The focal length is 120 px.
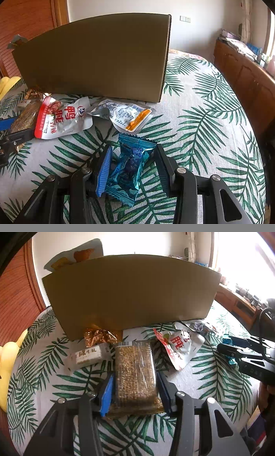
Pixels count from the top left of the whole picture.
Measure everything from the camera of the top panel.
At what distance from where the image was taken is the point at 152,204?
8.5cm

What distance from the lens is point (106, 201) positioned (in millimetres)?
86

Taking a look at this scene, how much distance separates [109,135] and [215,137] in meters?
0.14

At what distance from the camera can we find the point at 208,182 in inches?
2.52

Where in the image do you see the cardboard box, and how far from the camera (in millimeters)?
(96, 58), 134 millimeters

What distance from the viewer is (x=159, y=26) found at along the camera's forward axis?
0.10 meters

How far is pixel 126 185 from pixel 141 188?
0.054ft

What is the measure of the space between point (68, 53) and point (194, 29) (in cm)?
206.5

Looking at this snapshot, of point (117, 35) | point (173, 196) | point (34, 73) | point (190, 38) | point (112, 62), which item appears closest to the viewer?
point (173, 196)

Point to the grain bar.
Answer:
(26, 116)

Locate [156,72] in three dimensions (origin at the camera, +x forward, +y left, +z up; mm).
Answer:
(139, -23, 48)

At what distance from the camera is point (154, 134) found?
14.1 cm

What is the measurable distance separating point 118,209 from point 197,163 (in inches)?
3.77

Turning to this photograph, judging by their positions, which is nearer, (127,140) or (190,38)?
(127,140)

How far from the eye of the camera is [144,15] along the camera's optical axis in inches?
3.56

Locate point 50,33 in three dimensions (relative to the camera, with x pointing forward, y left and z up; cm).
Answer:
(10.4, 11.6, 10.8)

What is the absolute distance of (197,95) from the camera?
0.20 meters

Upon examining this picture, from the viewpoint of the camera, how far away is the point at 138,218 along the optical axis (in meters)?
0.07

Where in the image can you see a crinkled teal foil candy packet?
(130, 167)

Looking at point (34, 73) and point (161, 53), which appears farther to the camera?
point (34, 73)
